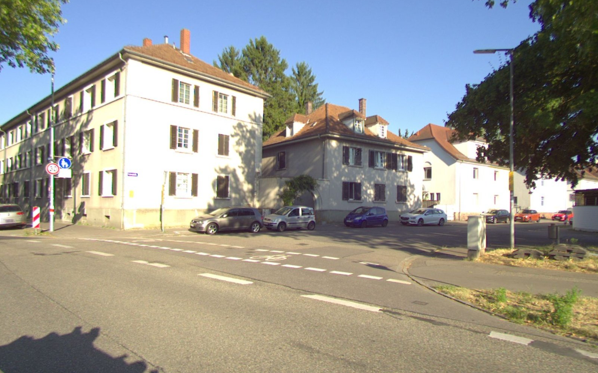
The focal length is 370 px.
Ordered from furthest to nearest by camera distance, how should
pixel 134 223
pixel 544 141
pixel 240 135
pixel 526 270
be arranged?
pixel 240 135, pixel 134 223, pixel 544 141, pixel 526 270

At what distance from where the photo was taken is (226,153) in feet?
86.0

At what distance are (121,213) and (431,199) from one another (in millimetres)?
30544

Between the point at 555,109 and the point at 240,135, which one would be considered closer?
the point at 555,109

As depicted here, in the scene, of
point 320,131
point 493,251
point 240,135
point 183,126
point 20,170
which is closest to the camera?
point 493,251

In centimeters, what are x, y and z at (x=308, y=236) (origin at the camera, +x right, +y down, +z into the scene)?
(43, 227, 1738)

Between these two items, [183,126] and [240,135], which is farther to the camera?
[240,135]

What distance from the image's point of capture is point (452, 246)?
551 inches

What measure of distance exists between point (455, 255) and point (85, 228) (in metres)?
19.3

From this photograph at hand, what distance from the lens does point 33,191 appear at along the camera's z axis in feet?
111

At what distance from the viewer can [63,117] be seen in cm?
2874

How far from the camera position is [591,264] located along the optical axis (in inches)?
360

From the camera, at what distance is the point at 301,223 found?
23.6 metres

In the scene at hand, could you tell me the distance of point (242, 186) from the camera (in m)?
27.3

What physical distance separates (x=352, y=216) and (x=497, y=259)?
54.9 feet

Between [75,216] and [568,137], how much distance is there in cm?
2940

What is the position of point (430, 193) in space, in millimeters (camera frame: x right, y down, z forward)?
(15333, 839, 43527)

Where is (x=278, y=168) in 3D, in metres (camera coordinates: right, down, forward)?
(-1.89, -1.62, 35.34)

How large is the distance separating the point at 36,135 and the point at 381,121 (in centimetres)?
3146

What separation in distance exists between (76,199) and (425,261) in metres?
24.8

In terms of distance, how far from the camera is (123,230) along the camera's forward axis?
66.2ft

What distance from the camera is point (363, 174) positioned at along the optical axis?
32448 millimetres

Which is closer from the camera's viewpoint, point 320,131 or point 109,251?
point 109,251
